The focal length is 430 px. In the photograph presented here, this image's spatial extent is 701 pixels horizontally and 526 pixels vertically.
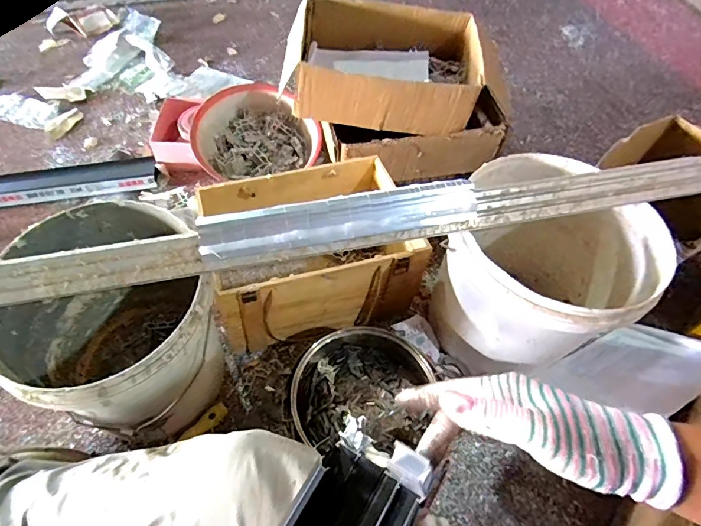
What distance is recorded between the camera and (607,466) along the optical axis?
291 millimetres

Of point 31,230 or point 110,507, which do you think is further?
point 31,230

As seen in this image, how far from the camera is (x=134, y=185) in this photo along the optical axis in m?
1.059

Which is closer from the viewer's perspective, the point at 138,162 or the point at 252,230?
the point at 252,230

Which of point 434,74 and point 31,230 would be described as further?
point 434,74

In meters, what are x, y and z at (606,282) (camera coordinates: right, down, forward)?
(0.425, 0.033, 0.777)

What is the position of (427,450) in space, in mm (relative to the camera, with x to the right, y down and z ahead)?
(60, 150, 358)

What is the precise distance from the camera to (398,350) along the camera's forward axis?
0.808 m

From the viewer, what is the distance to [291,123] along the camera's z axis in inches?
42.02

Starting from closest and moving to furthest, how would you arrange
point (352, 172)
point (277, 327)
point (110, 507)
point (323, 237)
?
point (110, 507)
point (323, 237)
point (277, 327)
point (352, 172)

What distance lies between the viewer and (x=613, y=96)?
1.496 metres

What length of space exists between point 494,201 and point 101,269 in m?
0.532

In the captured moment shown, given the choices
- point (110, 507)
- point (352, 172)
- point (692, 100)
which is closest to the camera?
point (110, 507)

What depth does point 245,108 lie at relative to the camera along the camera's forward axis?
1.054m

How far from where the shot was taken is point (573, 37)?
1.742 meters

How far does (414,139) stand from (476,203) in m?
0.417

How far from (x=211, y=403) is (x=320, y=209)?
438 mm

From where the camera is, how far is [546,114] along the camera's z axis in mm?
1412

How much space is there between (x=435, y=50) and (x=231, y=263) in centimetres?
81.8

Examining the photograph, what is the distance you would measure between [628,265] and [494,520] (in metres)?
0.454

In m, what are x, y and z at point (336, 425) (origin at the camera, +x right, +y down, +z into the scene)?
(-0.026, 0.272, 0.732)

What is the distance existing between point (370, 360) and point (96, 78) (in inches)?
52.91

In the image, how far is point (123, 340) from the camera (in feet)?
2.624
